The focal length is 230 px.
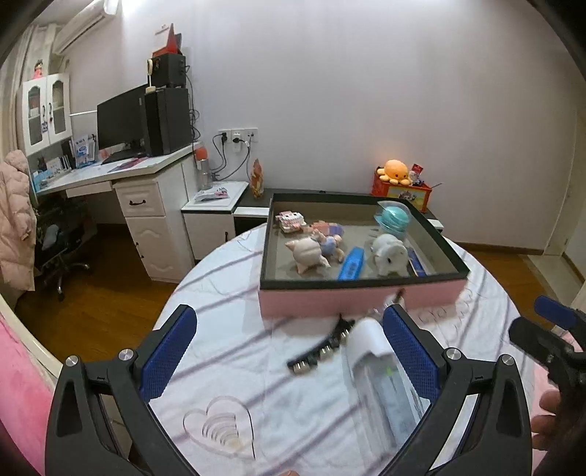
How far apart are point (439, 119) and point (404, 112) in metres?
0.260

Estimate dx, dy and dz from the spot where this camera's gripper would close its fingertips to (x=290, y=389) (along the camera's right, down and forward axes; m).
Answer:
(0.004, 0.105, 0.050)

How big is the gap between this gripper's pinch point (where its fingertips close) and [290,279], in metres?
0.176

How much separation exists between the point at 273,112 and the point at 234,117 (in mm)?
239

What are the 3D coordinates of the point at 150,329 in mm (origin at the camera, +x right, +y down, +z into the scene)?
(-713, 460, 956)

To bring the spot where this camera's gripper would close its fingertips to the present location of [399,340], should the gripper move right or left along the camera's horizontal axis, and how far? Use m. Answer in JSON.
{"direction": "right", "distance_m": 0.051}

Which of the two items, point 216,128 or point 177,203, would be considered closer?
point 177,203

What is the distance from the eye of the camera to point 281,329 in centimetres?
24.0

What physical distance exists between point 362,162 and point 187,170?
103.6 cm

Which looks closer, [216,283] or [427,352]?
[427,352]

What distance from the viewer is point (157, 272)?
120.2 centimetres

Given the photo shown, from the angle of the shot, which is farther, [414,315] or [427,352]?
[414,315]

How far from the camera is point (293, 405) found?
16.6cm

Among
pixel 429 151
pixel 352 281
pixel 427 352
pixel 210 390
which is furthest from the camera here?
pixel 429 151

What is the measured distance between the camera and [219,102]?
3.690 ft

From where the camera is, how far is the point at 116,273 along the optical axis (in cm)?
126.8

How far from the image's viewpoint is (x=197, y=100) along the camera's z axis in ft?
3.653

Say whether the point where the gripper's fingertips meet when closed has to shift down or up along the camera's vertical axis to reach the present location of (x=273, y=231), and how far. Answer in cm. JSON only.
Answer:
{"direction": "up", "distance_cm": 5.2}

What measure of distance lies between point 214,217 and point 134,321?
0.746 metres

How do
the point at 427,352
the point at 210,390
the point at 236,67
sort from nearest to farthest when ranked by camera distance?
the point at 427,352
the point at 210,390
the point at 236,67

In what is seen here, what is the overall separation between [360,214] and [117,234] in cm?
214.5

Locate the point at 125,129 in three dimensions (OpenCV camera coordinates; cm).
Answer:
(-104.5, -71.9, 104.4)

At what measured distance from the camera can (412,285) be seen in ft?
0.758

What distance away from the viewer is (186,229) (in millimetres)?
1193

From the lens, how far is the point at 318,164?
4.306ft

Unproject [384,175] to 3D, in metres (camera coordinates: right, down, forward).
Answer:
(0.541, -0.363, 1.136)

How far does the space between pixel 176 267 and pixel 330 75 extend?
4.565 ft
